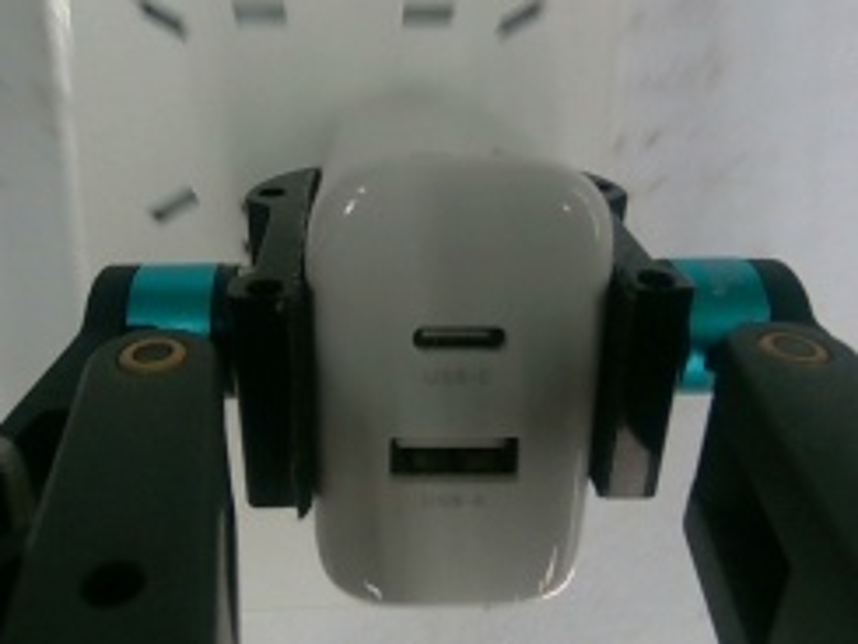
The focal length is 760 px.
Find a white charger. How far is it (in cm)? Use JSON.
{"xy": [464, 232], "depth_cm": 8.2}
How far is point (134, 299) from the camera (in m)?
0.085
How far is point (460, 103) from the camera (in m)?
0.119
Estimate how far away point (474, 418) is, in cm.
8.7
